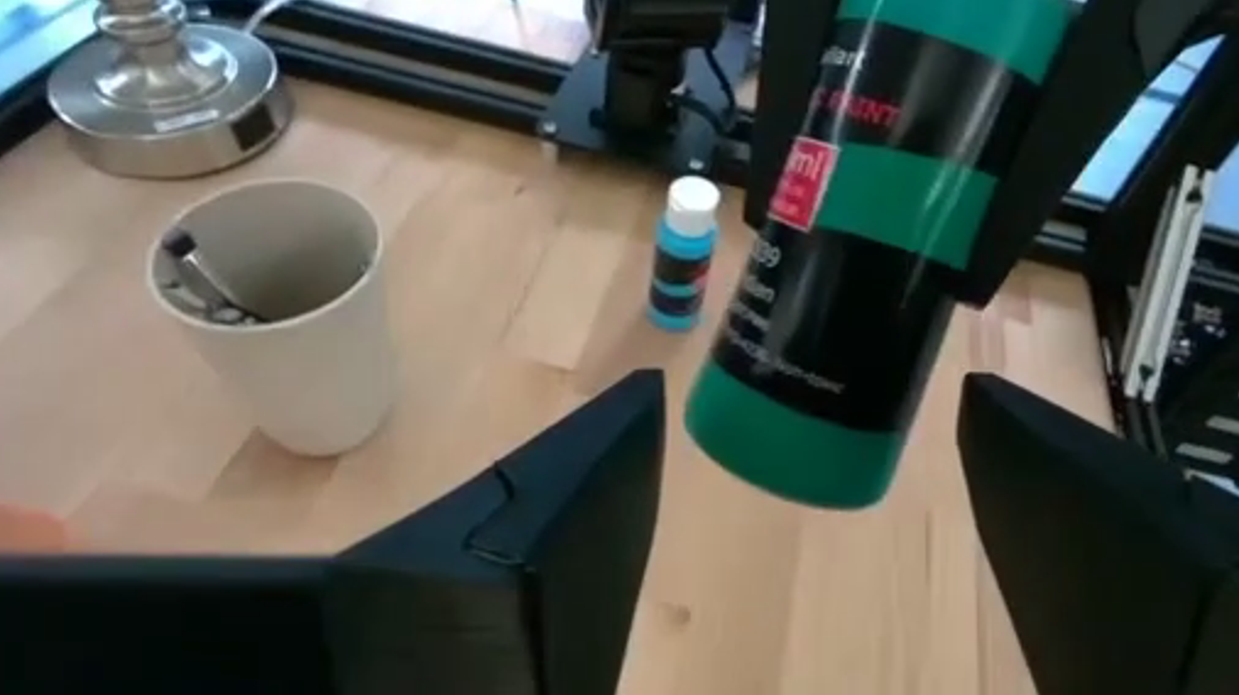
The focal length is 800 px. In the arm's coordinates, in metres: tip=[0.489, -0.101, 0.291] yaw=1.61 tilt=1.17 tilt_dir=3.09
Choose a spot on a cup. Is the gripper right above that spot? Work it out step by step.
Cup: pixel (285, 233)
Spot straight below the gripper: (810, 405)
Error right in the image ≈ -0.180 m
Error up in the image ≈ 0.199 m
Image right, in the arm's axes = (cos(yaw), sin(yaw)) = (cos(1.61), sin(1.61)) = (-0.039, 0.999)
Image up, in the arm's axes = (-sin(yaw), cos(yaw)) = (-0.999, -0.039)
Move = error right · image right + error up · image up = -0.180 · (-0.039, 0.999) + 0.199 · (-0.999, -0.039) = (-0.192, -0.188) m
Goal = tip + move = (0.489, -0.101) + (-0.192, -0.188) = (0.297, -0.289) m
Distance to move = √((-0.192)² + (-0.188)²) = 0.269 m
Lined up (within 0.02 m)? 0.269 ≥ 0.02, so no
